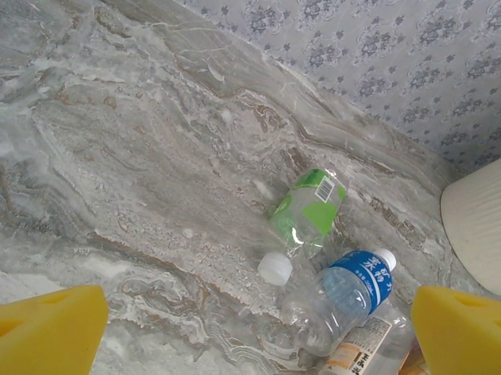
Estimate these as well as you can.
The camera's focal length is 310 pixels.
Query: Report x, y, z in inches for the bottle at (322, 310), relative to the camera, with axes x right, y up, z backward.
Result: [3.0, -5.4, -13.3]
